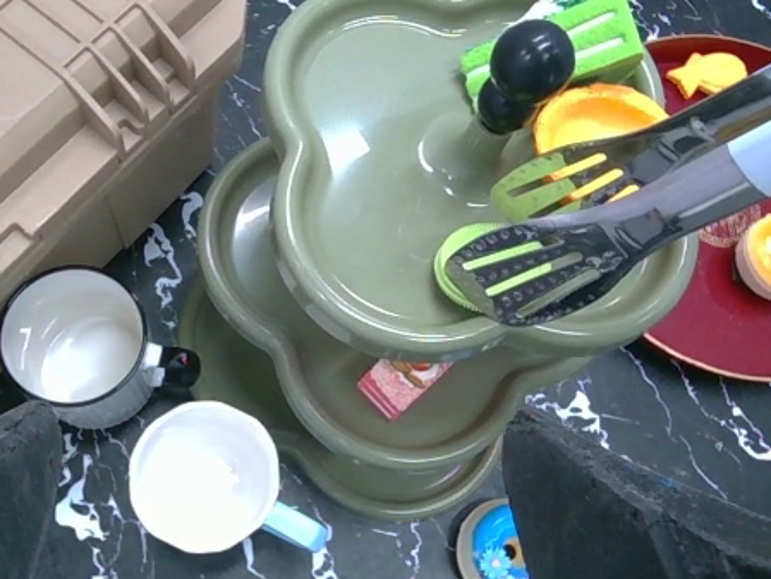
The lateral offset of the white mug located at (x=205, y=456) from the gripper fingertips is 5 cm left.
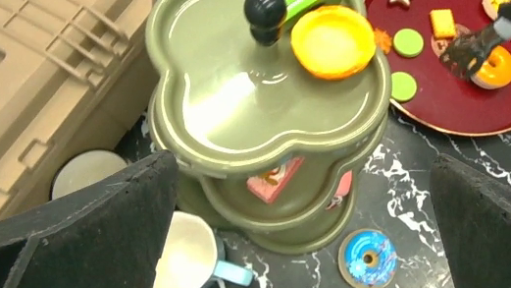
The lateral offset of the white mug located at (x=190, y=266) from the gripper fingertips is 11 cm left.
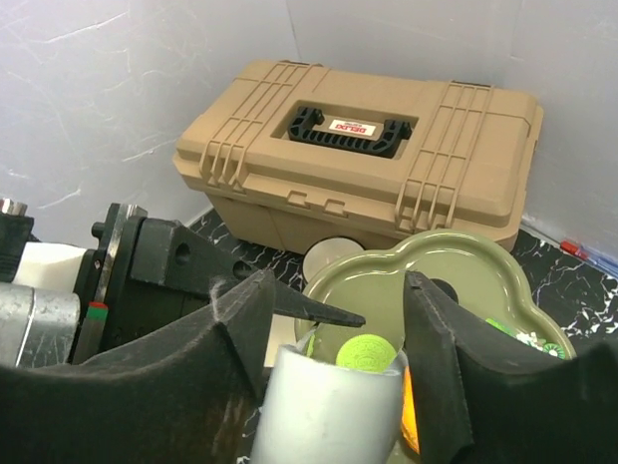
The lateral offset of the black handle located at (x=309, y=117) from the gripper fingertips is 5 cm left.
